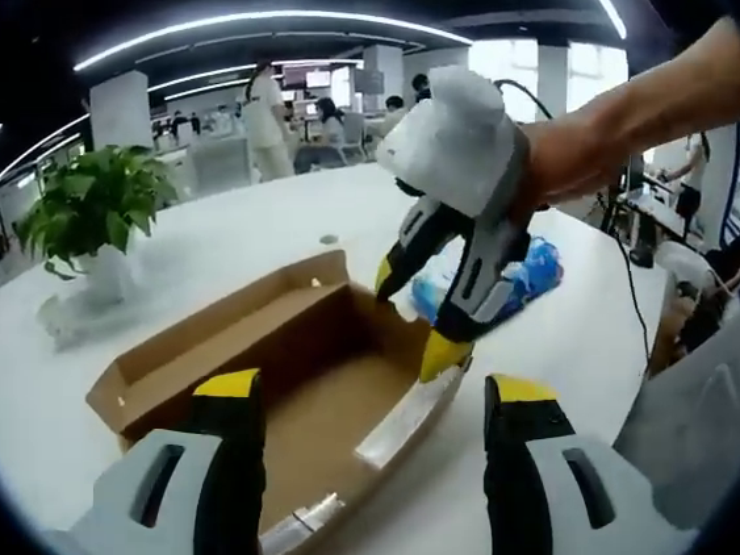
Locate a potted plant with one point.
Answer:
[87,212]

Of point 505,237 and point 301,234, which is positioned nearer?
point 505,237

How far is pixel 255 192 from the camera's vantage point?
0.878 meters

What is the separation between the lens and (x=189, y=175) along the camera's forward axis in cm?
147.4

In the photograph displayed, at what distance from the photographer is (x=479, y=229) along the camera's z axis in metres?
0.165

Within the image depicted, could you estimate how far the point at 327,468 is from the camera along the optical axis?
0.699 feet

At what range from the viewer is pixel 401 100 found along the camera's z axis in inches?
119.90

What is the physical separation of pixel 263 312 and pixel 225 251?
25.8 centimetres

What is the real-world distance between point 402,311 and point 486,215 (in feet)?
0.852

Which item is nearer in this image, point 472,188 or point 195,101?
point 472,188

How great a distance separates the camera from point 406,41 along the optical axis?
4.658 m

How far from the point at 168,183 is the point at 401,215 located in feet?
1.797

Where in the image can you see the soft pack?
(514, 278)

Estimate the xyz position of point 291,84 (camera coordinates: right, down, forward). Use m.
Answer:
(-0.980, -2.363, 2.753)

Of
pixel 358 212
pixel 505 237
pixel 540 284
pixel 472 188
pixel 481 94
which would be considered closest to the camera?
pixel 481 94

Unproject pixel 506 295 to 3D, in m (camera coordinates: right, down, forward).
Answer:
(0.086, 0.012, 0.161)

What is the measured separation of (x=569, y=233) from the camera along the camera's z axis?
0.600 m

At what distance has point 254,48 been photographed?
3968mm

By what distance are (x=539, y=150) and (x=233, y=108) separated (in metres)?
7.013

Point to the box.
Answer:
(264, 378)
